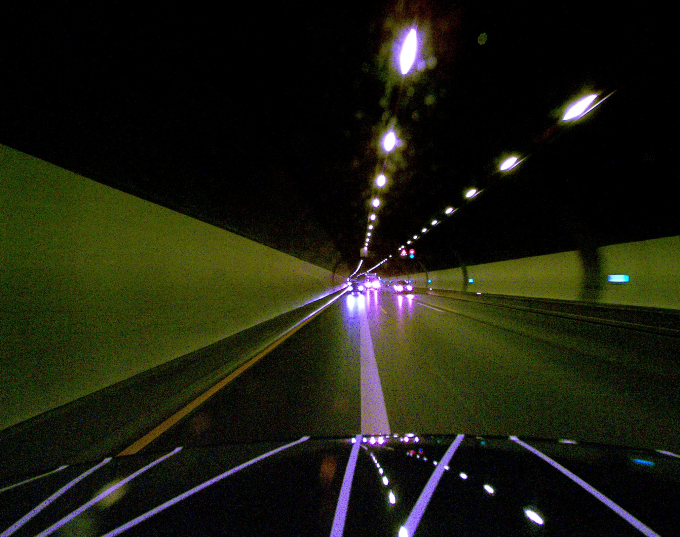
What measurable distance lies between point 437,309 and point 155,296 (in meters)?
13.9

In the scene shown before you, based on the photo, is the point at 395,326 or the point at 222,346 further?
the point at 395,326

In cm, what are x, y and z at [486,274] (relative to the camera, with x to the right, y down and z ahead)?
(1501, 68, 2982)

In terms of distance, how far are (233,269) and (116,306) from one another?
14.8ft

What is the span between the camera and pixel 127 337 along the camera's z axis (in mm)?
5149

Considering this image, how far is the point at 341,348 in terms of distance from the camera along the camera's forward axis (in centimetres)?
759

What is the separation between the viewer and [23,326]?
147 inches

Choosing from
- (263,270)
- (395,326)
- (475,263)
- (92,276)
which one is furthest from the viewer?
(475,263)

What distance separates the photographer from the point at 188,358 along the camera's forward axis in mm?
6438

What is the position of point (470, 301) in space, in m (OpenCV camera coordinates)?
(8.79, 2.23, 19.60)

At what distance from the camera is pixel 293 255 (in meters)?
17.2

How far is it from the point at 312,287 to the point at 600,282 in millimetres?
18632

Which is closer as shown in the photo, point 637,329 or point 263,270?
point 637,329

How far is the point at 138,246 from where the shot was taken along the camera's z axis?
222 inches

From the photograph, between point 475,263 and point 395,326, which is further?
point 475,263

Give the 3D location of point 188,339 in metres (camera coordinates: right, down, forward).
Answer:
(-3.26, 1.56, 6.69)

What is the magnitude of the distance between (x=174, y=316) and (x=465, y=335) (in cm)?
753

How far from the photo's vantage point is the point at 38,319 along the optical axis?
3.91 metres

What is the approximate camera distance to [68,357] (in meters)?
4.12

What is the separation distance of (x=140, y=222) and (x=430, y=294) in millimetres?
28687

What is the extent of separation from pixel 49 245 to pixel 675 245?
61.0 feet

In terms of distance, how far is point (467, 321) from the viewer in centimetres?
1135

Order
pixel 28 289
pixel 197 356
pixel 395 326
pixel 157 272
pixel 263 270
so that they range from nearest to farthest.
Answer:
1. pixel 28 289
2. pixel 157 272
3. pixel 197 356
4. pixel 395 326
5. pixel 263 270
